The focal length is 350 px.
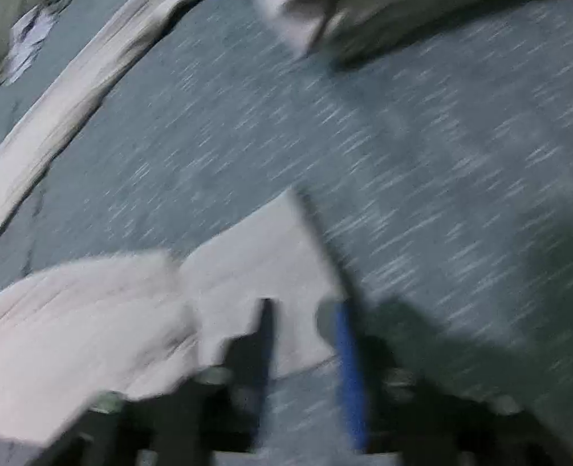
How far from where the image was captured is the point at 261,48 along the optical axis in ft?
0.743

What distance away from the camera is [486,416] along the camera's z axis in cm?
6.5

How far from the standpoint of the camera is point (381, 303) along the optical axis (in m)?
0.141

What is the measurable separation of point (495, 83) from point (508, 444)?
156 mm

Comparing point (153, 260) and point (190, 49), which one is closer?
point (153, 260)

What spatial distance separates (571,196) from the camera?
111mm

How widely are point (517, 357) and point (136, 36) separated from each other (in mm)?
416

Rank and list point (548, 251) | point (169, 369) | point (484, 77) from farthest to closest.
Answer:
point (169, 369), point (484, 77), point (548, 251)

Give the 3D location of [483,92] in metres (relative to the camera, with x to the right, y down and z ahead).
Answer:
(0.095, -0.068, 0.141)

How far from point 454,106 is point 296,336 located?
13.2 cm

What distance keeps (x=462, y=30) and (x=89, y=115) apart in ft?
1.242

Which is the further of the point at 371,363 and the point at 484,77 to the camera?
the point at 484,77

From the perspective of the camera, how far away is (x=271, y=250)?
16.9cm

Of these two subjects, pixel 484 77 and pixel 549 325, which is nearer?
pixel 549 325

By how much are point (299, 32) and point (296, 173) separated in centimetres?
7.4

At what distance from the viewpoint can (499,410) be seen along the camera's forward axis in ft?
0.213

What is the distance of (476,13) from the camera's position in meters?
0.151

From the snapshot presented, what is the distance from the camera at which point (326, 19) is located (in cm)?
15.1

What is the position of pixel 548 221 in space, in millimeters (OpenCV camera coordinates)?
(107, -4, 115)

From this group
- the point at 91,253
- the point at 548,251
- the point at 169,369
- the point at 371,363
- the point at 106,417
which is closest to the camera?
the point at 106,417

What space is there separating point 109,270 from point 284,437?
0.538 ft

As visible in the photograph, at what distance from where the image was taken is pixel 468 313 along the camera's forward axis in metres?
0.122

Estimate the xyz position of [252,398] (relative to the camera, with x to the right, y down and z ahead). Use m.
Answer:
(-0.009, 0.042, 0.081)
